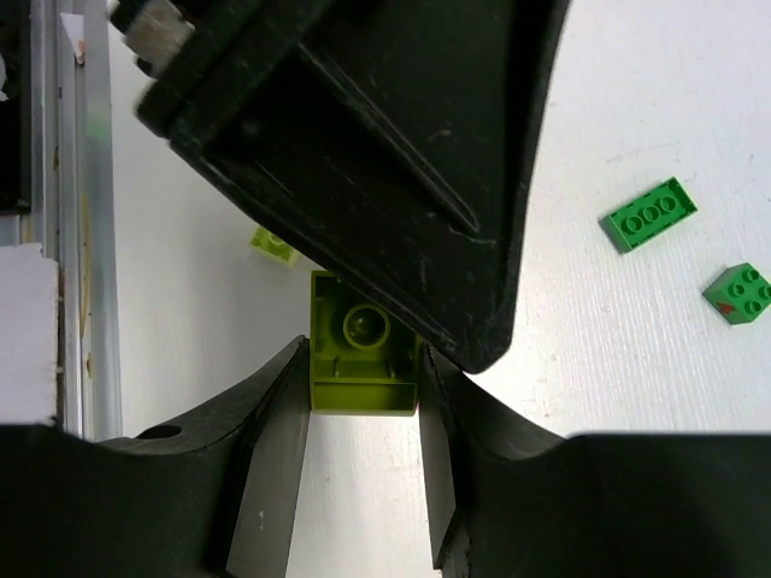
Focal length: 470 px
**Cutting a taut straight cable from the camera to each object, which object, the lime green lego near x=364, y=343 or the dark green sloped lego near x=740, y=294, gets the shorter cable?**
the lime green lego

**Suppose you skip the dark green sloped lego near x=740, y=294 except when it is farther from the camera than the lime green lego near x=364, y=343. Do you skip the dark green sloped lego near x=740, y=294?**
no

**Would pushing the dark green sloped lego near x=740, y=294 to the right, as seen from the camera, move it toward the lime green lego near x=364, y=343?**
no

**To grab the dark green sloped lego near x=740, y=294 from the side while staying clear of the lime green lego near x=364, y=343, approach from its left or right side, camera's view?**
right

